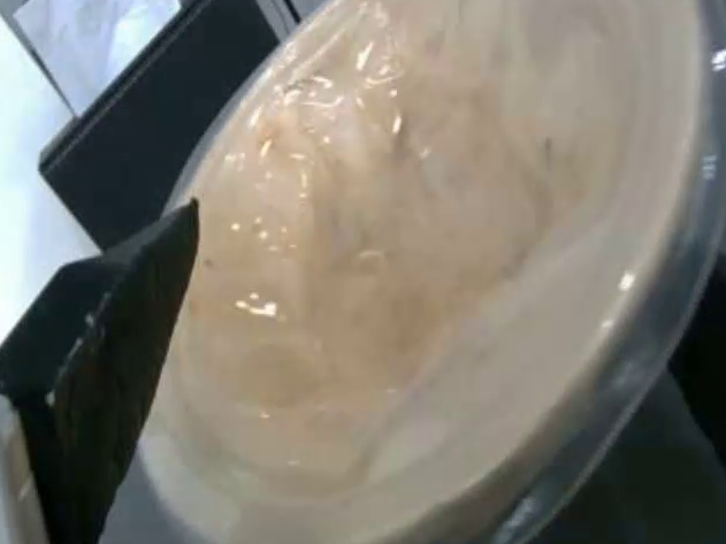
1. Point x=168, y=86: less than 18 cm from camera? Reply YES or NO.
NO
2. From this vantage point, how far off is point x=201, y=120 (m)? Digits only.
0.481
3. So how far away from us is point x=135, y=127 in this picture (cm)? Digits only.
44.9
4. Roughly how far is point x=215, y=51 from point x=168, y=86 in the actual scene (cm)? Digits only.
4.6
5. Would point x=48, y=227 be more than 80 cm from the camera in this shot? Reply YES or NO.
NO
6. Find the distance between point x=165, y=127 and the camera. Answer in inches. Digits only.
18.3
